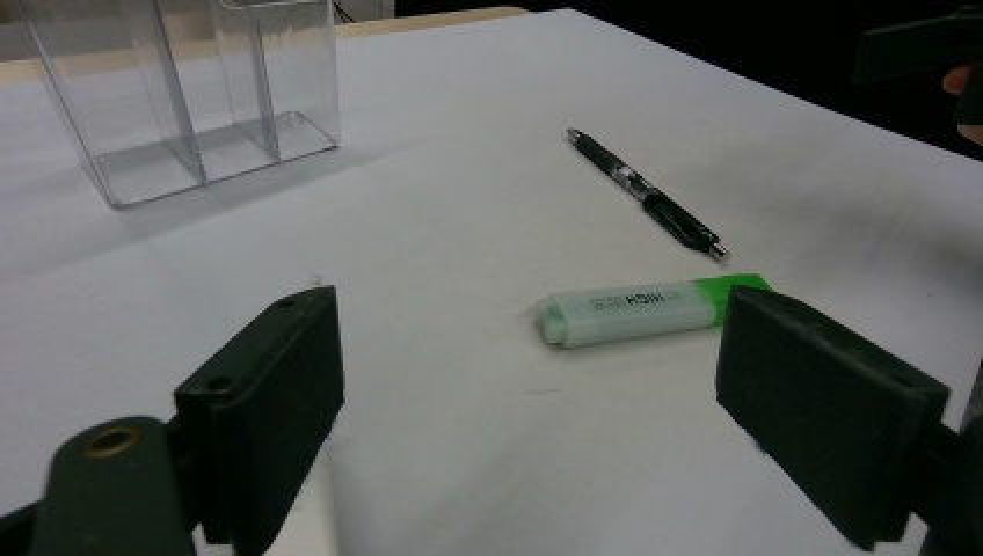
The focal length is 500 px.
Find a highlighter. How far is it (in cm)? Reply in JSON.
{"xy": [585, 318], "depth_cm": 21.2}
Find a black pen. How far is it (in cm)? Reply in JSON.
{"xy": [671, 214], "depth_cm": 29.4}
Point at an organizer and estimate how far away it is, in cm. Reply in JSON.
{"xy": [193, 82], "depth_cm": 23.6}
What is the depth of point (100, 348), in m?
0.18
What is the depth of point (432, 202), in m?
0.28
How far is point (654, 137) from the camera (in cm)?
39.1
